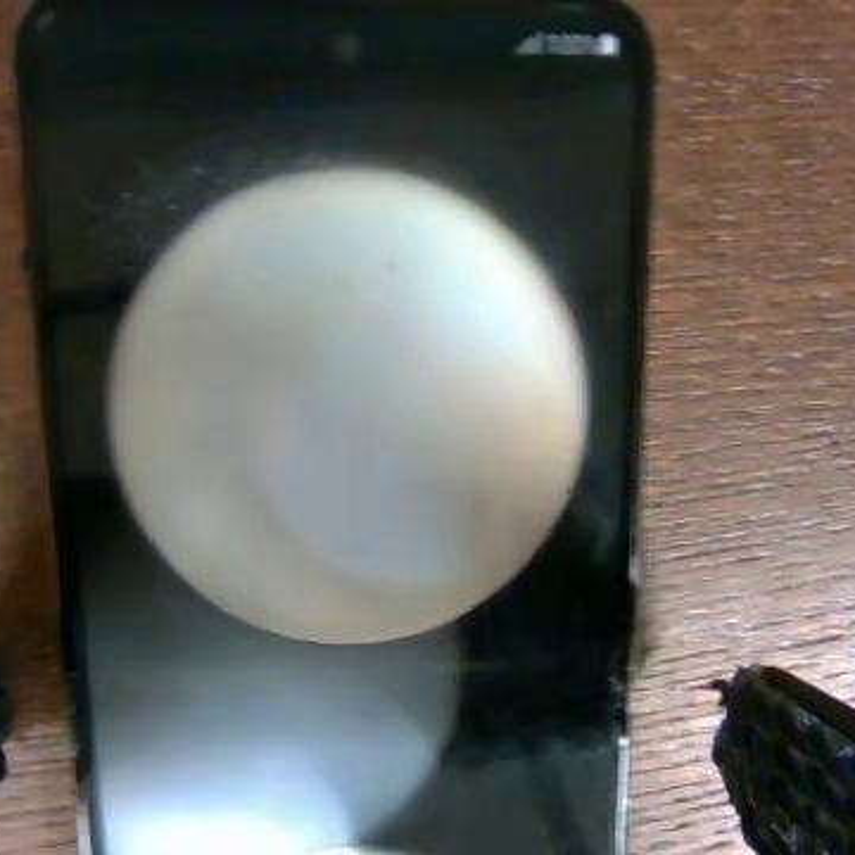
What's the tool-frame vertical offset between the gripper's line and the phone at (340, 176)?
5.9 cm up.
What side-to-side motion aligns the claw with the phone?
0.4 cm left.
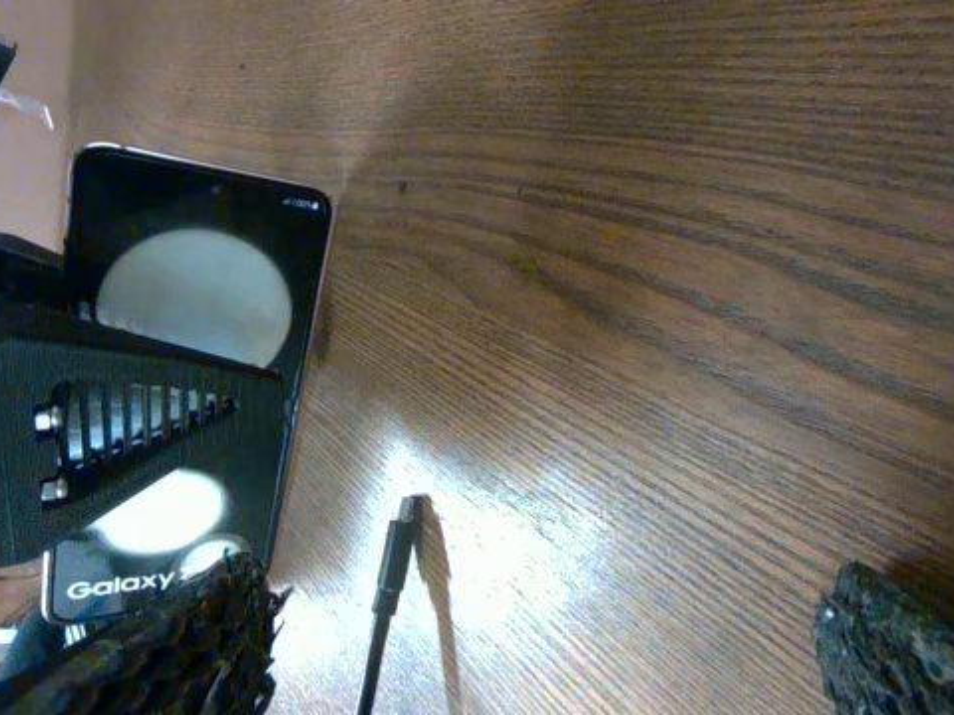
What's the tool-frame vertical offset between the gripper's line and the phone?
2.2 cm up.
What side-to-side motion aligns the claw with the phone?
11.2 cm left.
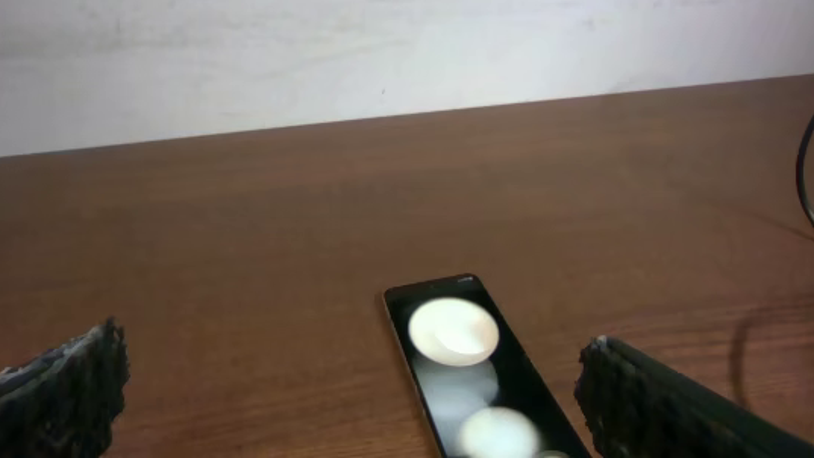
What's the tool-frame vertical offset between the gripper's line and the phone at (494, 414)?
15.2 cm down.
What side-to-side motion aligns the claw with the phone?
7.1 cm right.
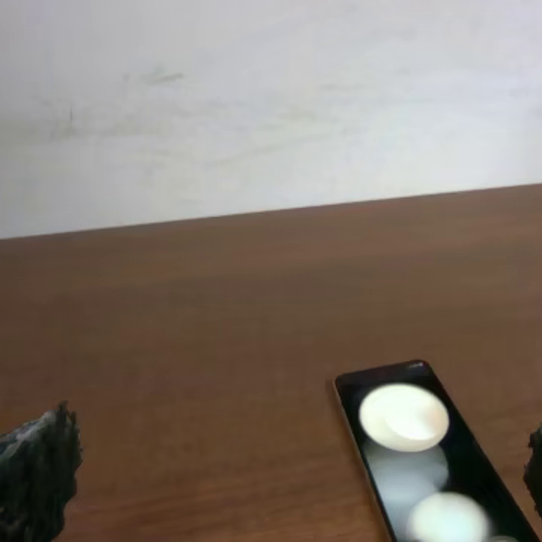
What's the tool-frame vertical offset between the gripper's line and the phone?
15.0 cm down.
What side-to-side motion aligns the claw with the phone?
7.7 cm right.
